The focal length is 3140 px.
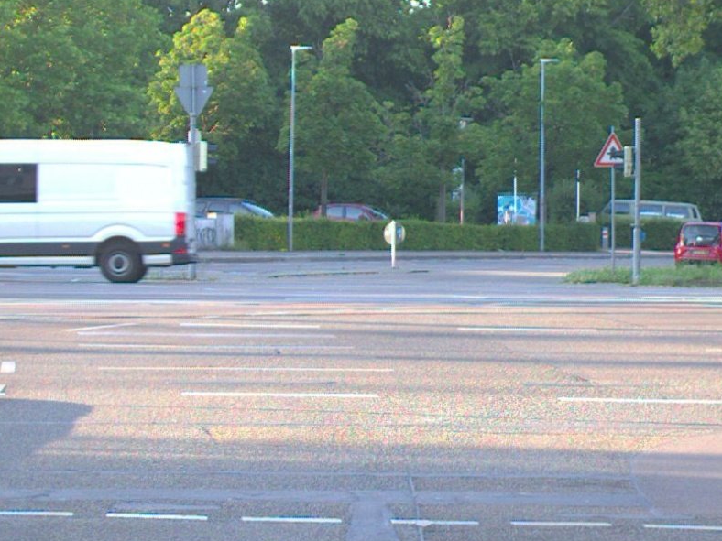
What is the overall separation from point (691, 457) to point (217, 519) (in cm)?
530

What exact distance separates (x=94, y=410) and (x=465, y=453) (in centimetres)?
404

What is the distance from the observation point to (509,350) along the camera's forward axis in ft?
103

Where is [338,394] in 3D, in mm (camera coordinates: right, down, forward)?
(-180, 992, 25257)

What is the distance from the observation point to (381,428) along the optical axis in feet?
72.7

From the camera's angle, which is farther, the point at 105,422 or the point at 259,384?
the point at 259,384

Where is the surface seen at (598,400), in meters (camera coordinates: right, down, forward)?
(1.91, 1.04, 25.22)

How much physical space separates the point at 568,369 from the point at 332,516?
12.5 metres

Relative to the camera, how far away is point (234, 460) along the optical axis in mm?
19376

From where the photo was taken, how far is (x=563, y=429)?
22530 millimetres

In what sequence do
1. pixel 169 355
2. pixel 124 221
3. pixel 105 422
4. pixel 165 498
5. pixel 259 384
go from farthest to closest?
1. pixel 124 221
2. pixel 169 355
3. pixel 259 384
4. pixel 105 422
5. pixel 165 498

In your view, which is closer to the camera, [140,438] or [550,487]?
[550,487]

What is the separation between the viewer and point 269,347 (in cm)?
3101

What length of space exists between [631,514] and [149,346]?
47.8 ft

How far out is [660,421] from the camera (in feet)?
77.6

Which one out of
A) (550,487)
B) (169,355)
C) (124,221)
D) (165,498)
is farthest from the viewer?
(124,221)

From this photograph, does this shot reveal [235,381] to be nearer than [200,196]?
Yes

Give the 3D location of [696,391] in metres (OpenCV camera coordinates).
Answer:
(2.83, 1.01, 26.46)

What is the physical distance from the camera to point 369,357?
97.5ft

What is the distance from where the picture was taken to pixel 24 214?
184 feet

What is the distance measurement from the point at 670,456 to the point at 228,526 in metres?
5.45

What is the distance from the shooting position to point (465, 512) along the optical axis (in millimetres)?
16686

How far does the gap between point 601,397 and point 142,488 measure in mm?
8902
